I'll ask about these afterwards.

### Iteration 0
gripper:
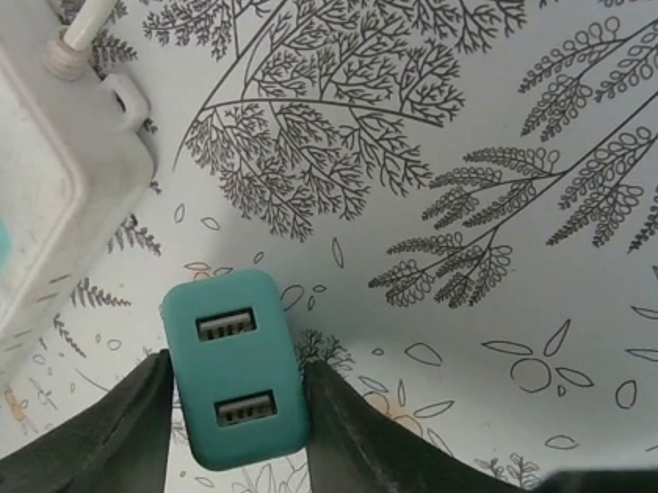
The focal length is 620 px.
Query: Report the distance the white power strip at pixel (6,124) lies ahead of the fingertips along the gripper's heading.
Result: approximately 6.5 centimetres
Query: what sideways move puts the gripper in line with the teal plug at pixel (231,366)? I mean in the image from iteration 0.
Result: 0.1 centimetres left

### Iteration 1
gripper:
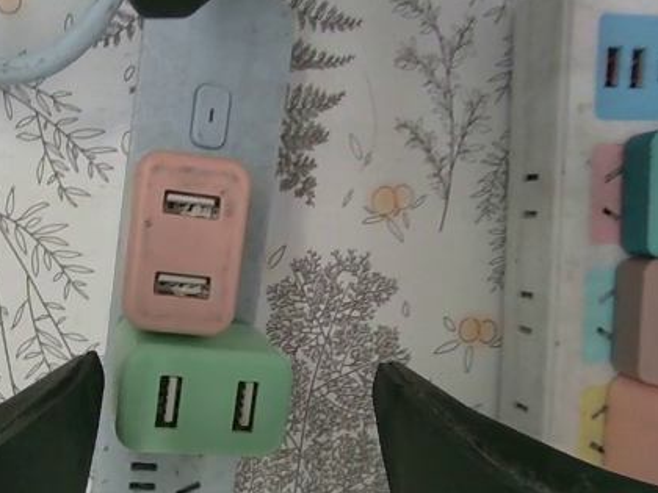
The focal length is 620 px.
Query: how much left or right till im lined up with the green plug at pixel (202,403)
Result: 0.8 centimetres left
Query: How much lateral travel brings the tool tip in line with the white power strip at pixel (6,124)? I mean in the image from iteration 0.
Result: 6.5 centimetres left

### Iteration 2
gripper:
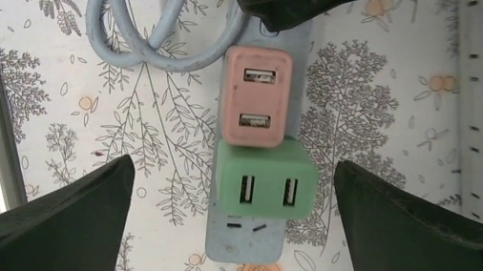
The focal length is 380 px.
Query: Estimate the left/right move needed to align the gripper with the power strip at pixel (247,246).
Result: 0.7 centimetres right

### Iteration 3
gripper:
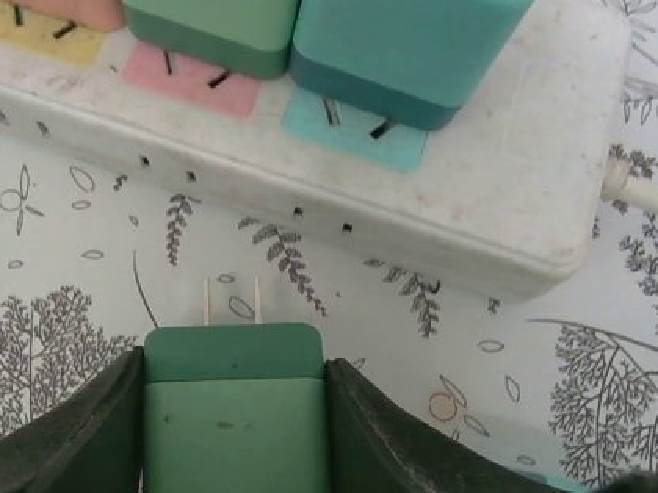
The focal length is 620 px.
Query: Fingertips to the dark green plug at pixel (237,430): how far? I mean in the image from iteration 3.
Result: approximately 2.3 centimetres
